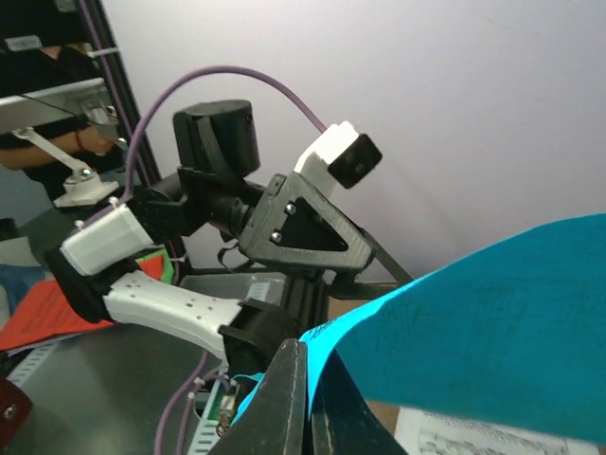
### What's the z-distance of the spot at (359, 359) from the camera in cm? Reply in plain English.
The spot at (359, 359) sits about 13.5 cm away.

### In this image, which is closer: the spot at (341, 284) or the spot at (384, 27)? Reply in plain English.
The closer one is the spot at (341, 284).

### If I drew a straight line from the spot at (341, 284) to the spot at (359, 359), how long would it be in cm? Reply in plain English.
Just about 18.1 cm.

### Please report how much more distance separates the camera from the spot at (98, 394) than from the spot at (367, 236). Measure in cm. Reply in plain English.
Just about 23.9 cm.

### Camera distance of the spot at (542, 106) in cm? Reply in plain English.
Approximately 57.1 cm.

### So is the spot at (376, 296) further from the camera than 20 cm, would you say?
yes

